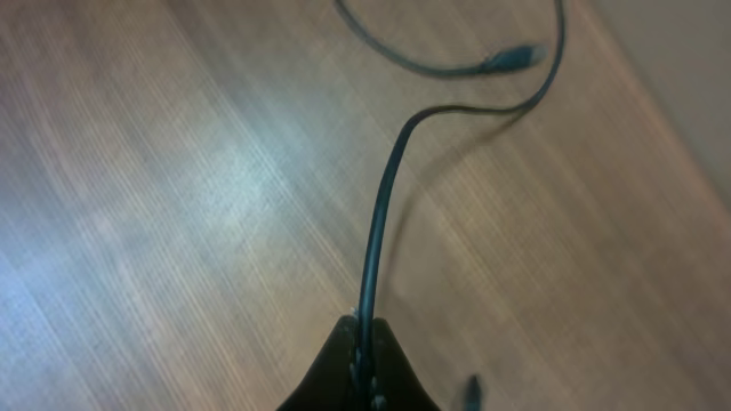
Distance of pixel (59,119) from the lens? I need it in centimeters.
It's about 22.2 cm away.
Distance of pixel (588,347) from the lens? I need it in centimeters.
It's about 24.2 cm away.
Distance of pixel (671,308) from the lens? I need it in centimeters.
It's about 25.4 cm away.
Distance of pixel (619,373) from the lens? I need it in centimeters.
It's about 24.2 cm away.
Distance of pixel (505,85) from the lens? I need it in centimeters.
It's about 26.5 cm away.
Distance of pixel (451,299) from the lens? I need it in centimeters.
It's about 23.6 cm away.
